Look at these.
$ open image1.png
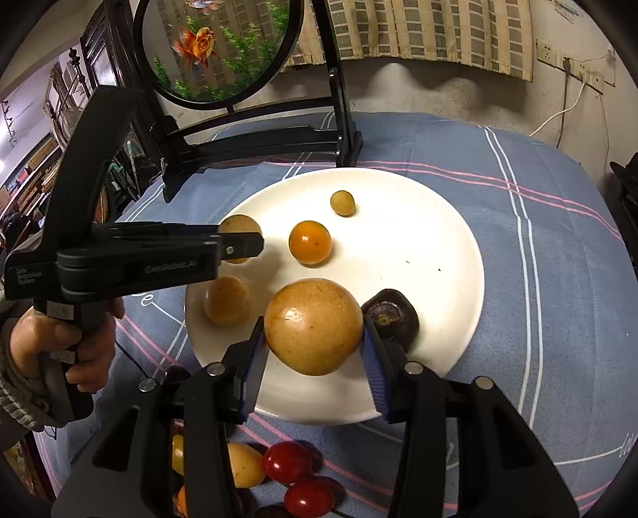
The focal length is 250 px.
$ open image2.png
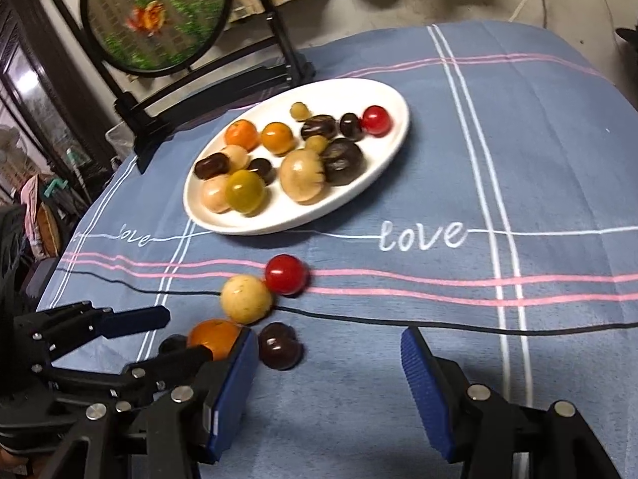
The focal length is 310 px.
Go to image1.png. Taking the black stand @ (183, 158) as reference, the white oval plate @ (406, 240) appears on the right side in the photo.
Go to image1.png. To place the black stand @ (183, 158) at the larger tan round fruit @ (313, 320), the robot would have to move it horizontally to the right in the image.
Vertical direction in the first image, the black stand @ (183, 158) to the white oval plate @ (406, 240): down.
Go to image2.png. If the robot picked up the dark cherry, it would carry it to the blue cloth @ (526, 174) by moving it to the right in the frame.
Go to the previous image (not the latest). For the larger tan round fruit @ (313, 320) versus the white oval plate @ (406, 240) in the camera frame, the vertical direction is down.
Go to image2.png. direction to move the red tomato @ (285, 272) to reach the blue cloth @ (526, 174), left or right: right
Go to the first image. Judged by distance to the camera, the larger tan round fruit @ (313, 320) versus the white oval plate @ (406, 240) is closer.
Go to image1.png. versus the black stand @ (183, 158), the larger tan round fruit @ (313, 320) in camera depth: closer
